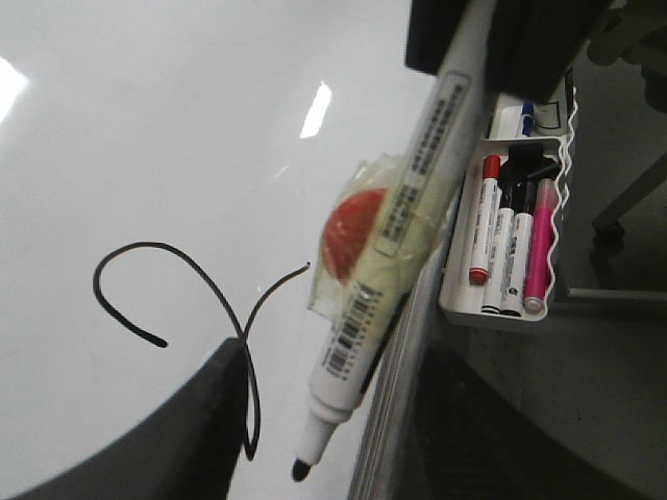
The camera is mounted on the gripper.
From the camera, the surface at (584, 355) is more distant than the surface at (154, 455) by 0.97 m.
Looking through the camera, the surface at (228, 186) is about 0.27 m away.
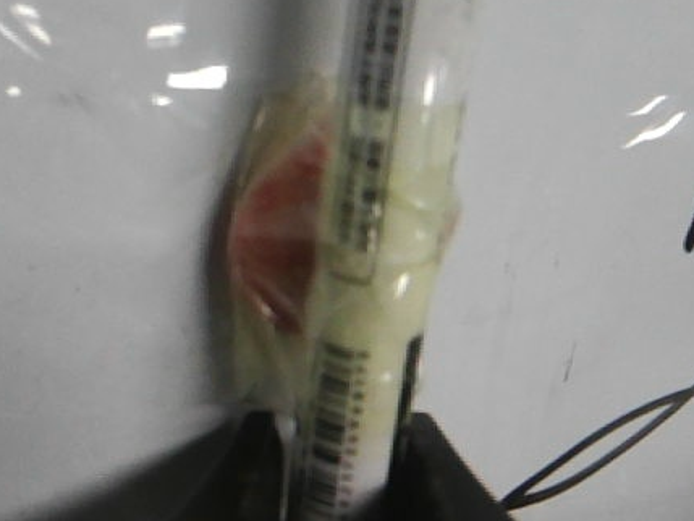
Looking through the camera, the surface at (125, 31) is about 0.09 m away.
